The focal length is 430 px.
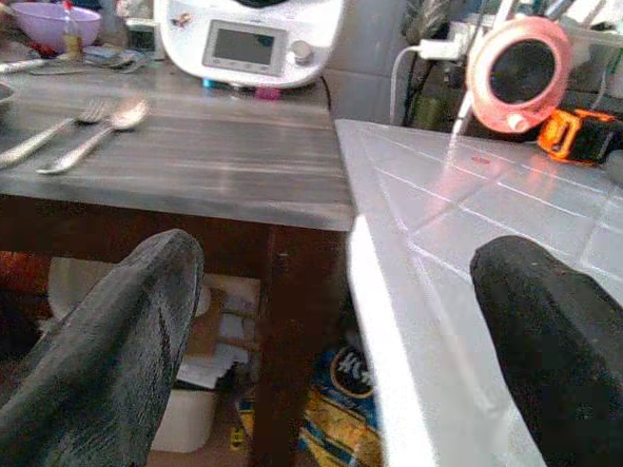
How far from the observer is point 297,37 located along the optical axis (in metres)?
0.67

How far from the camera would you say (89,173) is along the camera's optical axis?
33.6 cm

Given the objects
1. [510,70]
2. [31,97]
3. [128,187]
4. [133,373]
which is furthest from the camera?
[510,70]

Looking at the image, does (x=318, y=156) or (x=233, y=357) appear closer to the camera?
(x=318, y=156)

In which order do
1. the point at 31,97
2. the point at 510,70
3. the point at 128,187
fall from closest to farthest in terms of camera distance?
the point at 128,187 < the point at 31,97 < the point at 510,70

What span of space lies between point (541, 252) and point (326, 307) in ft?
1.09

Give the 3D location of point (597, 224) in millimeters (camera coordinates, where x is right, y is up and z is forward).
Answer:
(260, 9, 387)

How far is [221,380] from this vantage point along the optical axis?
2.613 ft

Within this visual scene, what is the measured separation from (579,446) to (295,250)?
30.8 centimetres

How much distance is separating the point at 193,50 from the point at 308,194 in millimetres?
429

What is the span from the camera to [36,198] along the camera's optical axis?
32.6cm

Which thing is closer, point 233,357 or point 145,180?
point 145,180

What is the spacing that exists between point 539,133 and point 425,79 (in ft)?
0.87

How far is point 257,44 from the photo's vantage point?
66.3 centimetres

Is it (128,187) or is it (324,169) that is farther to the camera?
(324,169)

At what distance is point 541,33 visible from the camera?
0.55m

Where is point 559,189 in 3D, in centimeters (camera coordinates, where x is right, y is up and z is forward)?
(27.3, 4.9, 46.8)

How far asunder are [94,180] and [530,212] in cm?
37.7

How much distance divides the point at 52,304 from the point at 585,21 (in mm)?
1021

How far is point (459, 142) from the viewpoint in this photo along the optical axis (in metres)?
0.60

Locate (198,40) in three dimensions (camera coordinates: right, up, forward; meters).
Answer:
(-0.178, 0.304, 0.658)

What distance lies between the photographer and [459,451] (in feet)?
0.51

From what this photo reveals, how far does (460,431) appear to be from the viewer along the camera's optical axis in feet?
0.54
